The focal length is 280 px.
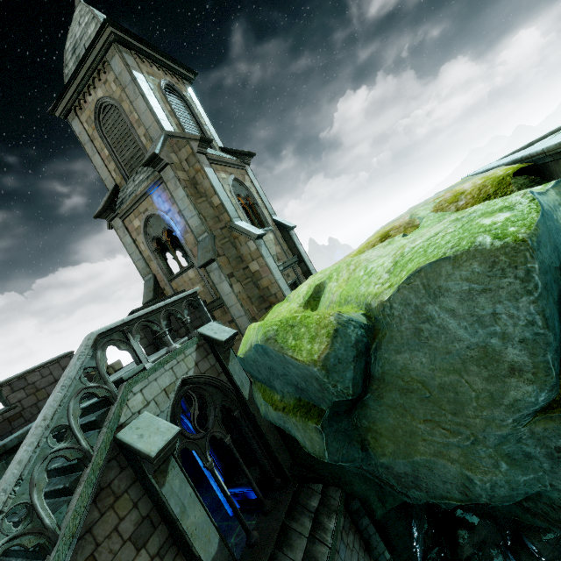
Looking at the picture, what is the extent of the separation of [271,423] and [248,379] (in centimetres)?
157

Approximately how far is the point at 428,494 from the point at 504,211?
3.90 meters

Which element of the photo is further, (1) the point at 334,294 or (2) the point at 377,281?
(1) the point at 334,294

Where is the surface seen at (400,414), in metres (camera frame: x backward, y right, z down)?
(-3.99, 1.70, 1.90)

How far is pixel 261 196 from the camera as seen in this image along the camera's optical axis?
16.0 meters

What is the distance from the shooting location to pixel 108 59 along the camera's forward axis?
12672mm

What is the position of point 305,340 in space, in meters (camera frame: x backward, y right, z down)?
(-4.16, 0.37, 0.89)

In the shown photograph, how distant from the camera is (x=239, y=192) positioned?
47.1 feet

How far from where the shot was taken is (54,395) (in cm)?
505

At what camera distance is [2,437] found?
8.59m

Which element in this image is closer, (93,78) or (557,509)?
(557,509)

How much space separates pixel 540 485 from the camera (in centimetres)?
301

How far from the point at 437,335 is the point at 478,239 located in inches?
48.0

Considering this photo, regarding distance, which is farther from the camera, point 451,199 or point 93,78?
point 93,78

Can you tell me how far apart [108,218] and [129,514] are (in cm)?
1261

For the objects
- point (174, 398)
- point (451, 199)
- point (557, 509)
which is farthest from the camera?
point (174, 398)

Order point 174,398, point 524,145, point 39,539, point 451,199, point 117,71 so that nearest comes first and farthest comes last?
1. point 39,539
2. point 451,199
3. point 174,398
4. point 524,145
5. point 117,71

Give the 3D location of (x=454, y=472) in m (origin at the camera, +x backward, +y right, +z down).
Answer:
(-3.46, 2.15, 2.38)

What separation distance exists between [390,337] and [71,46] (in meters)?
20.7

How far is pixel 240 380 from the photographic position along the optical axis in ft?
28.1

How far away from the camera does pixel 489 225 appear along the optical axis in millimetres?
3273

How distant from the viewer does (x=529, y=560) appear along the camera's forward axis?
14.8 metres

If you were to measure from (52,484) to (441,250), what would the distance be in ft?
25.9
